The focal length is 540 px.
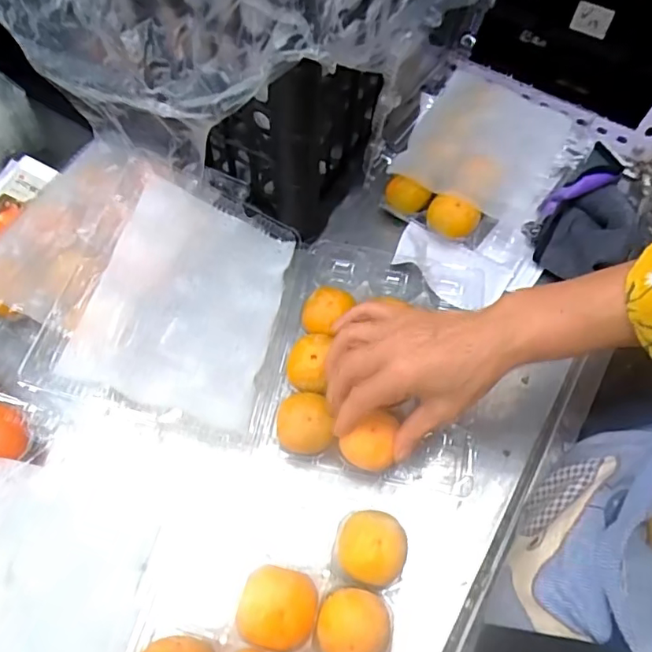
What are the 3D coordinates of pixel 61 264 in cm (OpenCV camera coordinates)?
(-22.7, -5.2, 46.4)

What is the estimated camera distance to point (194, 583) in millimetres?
407

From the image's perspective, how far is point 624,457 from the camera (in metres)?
0.328

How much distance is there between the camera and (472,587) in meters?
0.398

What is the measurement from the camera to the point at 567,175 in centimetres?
59.3

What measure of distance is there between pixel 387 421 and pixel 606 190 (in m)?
0.343

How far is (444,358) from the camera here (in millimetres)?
370

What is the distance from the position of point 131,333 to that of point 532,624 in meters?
0.338

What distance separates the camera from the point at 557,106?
2.048 ft

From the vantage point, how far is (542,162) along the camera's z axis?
597mm

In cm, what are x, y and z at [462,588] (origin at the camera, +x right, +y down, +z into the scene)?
(10.1, 19.4, 40.0)

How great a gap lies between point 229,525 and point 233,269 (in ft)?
0.716

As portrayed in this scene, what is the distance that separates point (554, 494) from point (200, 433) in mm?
266

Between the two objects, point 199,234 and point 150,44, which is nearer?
point 150,44

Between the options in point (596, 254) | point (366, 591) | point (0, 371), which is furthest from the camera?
point (596, 254)

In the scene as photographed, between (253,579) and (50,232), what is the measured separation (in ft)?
1.125

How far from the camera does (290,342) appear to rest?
49.7cm

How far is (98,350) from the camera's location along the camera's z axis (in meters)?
0.424

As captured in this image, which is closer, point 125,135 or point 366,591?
point 366,591

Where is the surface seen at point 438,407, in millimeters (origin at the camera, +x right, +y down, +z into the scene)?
(81, 58, 387)

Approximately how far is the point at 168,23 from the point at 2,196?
272 mm

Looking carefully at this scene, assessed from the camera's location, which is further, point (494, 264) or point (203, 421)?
point (494, 264)

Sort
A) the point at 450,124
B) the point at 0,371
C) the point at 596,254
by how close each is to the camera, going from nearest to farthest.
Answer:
the point at 0,371 → the point at 596,254 → the point at 450,124
